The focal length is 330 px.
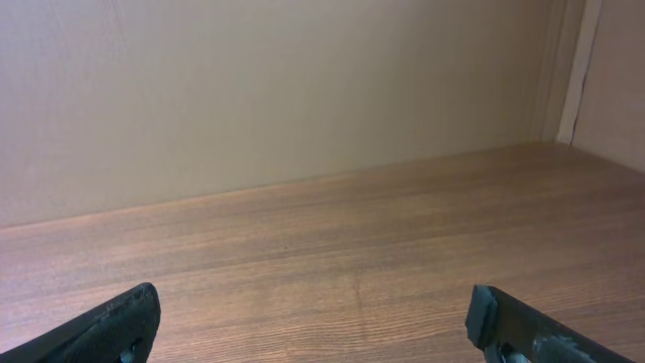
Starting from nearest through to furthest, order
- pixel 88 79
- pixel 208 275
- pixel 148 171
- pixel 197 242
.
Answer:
pixel 208 275 < pixel 197 242 < pixel 88 79 < pixel 148 171

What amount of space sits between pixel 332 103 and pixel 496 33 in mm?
309

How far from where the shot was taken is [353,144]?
0.62 metres

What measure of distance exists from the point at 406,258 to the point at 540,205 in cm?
22.1

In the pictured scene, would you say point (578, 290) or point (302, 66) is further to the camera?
point (302, 66)

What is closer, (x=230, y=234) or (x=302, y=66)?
(x=230, y=234)

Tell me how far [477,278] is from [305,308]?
0.18 m

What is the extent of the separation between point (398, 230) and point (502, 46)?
0.40m

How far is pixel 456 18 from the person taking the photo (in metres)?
0.55

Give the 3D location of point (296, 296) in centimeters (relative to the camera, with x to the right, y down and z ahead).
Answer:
(-2.4, 12.7, 35.5)

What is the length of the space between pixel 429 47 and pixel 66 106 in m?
0.62

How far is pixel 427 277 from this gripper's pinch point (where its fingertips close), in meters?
0.29

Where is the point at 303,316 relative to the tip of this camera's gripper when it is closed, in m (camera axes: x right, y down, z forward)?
(-0.015, 0.102, 0.234)

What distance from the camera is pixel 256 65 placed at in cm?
54.3

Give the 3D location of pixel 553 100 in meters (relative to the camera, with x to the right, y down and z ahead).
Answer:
(0.452, -0.155, 0.624)

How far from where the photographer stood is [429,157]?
0.65m

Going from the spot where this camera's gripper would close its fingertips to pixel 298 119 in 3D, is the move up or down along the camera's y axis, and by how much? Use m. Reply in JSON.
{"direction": "up", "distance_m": 0.144}

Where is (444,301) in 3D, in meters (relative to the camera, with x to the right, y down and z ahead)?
(0.124, 0.120, 0.322)

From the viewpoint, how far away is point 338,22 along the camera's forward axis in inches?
20.81

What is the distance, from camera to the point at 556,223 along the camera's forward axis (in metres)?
0.41

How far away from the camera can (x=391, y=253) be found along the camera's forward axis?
1.312 ft

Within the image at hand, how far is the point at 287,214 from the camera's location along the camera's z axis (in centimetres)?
52.0

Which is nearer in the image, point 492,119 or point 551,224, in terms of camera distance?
point 551,224

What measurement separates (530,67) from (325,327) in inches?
23.16

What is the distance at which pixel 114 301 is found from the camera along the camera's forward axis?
0.08 meters

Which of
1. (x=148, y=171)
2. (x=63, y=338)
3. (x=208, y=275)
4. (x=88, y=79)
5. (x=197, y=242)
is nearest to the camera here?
(x=63, y=338)

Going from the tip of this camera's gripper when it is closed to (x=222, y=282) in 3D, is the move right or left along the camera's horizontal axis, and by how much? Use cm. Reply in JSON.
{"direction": "left", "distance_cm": 11.6}
